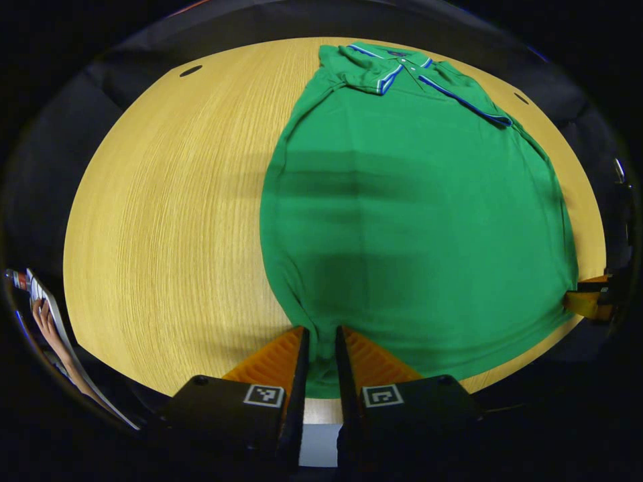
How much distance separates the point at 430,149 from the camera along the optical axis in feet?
0.618

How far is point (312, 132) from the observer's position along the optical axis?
0.193 meters

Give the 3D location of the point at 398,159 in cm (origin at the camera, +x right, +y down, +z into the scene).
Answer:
(7.3, -9.0, 18.3)

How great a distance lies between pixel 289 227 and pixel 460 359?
8.19 inches

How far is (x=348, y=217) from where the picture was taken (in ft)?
0.556

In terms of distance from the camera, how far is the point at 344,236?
6.55 inches

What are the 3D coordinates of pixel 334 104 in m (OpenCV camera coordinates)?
(0.014, -0.183, 0.204)

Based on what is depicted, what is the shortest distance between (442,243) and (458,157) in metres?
0.122

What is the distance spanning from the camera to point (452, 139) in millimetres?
196

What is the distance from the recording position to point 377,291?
15.5cm

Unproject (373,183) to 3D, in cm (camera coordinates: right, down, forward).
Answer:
(4.5, -5.7, 17.6)

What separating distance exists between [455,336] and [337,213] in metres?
0.161

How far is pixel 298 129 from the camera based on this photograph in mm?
193

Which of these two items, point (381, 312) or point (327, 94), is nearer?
point (381, 312)

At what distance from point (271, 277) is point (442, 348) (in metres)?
0.161

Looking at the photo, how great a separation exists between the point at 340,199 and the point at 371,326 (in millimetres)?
118

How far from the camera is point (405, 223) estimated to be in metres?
0.168

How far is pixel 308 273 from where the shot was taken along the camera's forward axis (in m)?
0.162
